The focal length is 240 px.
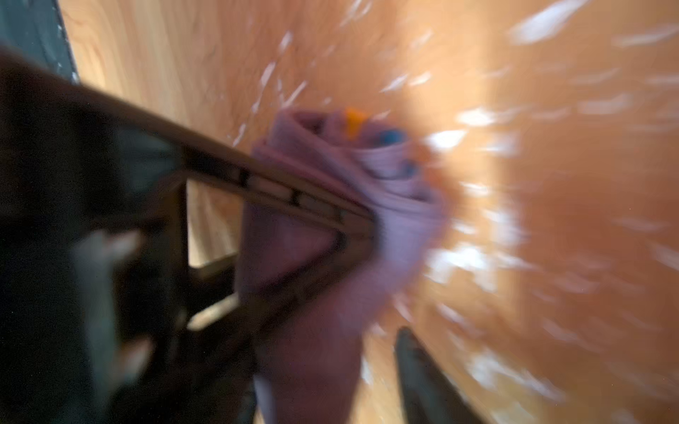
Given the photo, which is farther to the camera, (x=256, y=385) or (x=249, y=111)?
(x=249, y=111)

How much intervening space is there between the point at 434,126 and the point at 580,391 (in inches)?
5.20

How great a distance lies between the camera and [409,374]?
8.0 centimetres

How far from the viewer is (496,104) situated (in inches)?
3.87

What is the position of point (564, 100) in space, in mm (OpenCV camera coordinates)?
(92, -39, 94)

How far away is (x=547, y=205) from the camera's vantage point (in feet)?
0.33

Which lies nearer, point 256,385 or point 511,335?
point 256,385

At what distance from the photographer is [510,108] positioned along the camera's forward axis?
0.10 m

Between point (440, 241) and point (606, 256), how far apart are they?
65 millimetres

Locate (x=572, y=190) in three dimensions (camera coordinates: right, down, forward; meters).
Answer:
(0.099, -0.006, 0.098)

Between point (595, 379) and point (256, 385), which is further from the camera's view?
point (595, 379)

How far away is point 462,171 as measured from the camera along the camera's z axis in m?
0.10

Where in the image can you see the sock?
(386, 184)

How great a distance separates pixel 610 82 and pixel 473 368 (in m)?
0.13

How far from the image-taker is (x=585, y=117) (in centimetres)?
9.3

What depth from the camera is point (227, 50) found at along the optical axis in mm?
117

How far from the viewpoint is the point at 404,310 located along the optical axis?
0.391ft

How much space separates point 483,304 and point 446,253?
0.093 feet
